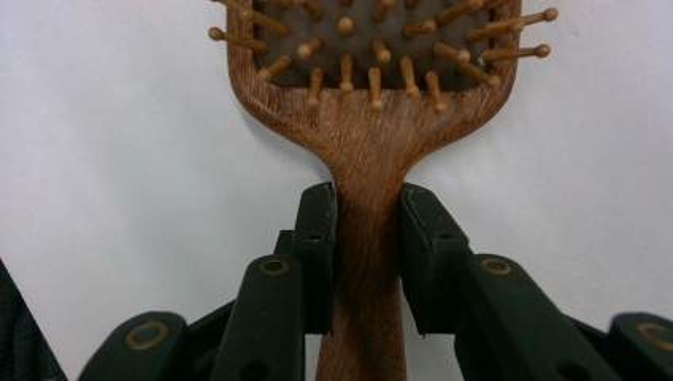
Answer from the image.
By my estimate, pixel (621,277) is 4.3 in from the camera.
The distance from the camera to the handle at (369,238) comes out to 3.4 in.
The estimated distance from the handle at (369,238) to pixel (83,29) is 4.5 in.
